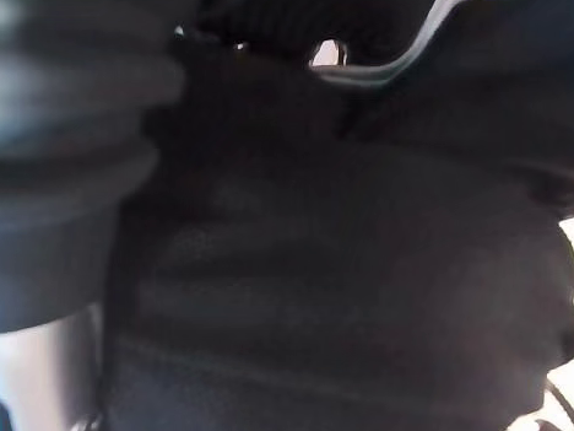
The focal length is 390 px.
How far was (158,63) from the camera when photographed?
70mm

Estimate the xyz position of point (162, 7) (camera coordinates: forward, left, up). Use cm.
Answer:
(6.6, 2.1, 3.4)

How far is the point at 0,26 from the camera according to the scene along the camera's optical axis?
5.2cm

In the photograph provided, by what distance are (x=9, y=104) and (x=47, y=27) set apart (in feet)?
0.04

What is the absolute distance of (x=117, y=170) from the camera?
0.07 metres

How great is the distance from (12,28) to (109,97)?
0.051 feet

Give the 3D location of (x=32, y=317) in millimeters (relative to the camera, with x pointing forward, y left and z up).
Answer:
(76, 55, -22)

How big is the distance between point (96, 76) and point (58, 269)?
0.04m

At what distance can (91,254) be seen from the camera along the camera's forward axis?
73 mm

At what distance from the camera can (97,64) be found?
6.1cm

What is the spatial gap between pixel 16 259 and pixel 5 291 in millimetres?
10

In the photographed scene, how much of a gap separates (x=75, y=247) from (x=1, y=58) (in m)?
0.03

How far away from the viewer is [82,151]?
2.53 inches

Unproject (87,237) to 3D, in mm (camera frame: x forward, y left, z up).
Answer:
(71, 38, -4)

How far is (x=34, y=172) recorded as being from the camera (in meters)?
0.06

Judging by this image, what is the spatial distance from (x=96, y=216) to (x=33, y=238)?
0.01 meters

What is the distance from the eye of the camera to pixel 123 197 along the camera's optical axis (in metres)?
0.08

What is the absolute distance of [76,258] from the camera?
0.233ft
